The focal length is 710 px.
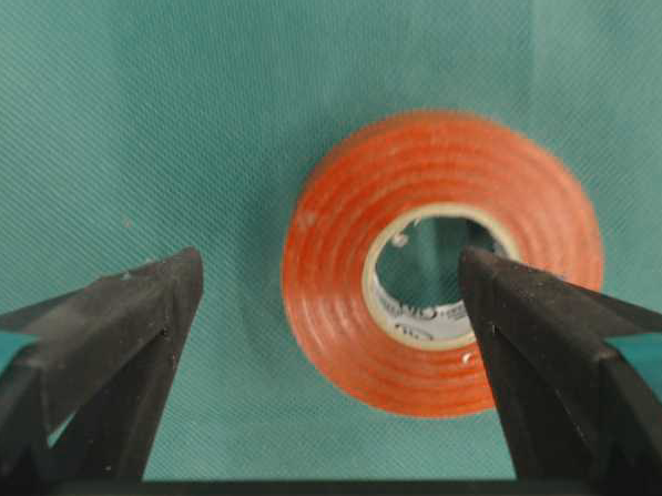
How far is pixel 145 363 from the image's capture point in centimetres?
13.8

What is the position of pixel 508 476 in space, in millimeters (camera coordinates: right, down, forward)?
(50, 65, 200)

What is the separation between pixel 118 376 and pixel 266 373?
0.201 ft

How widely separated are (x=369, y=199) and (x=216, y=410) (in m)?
0.077

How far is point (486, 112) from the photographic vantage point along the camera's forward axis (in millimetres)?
169

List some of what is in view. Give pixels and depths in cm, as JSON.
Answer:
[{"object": "orange tape roll", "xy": [421, 158], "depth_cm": 15.4}]

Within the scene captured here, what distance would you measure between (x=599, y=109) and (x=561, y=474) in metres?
0.090

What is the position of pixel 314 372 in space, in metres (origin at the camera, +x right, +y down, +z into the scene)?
(-0.004, 0.033, 0.189)

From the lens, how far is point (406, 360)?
16.9 centimetres

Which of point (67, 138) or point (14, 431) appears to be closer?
point (14, 431)

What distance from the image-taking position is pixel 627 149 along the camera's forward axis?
0.563 feet

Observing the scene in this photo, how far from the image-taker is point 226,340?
0.186m

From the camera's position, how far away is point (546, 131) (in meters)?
0.170

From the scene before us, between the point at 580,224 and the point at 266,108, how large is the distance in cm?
7.7

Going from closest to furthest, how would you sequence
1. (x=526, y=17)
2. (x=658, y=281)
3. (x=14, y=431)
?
(x=14, y=431), (x=526, y=17), (x=658, y=281)

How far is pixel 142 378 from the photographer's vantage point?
0.447 ft

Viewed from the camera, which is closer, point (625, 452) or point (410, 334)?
point (625, 452)

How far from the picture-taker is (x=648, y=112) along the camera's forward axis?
169mm
